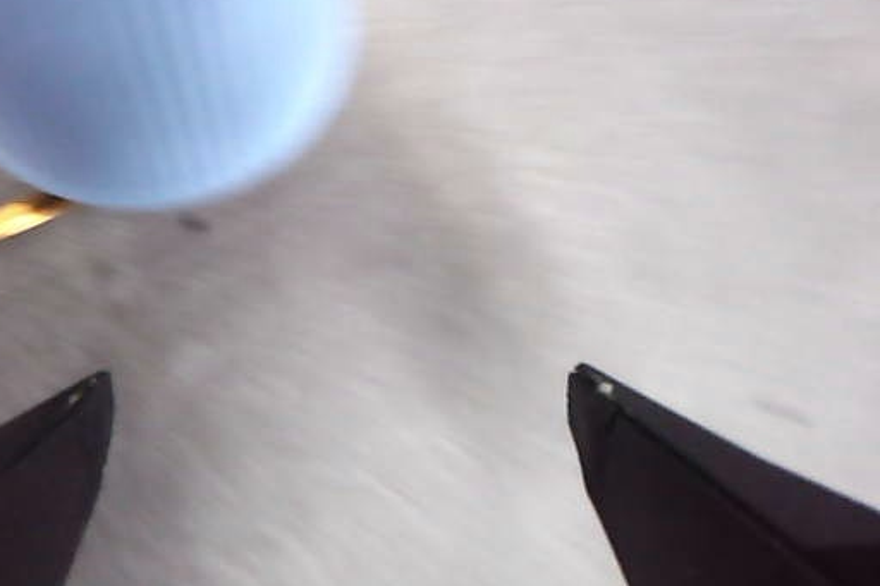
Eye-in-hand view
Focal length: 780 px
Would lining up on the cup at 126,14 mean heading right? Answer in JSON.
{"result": false}
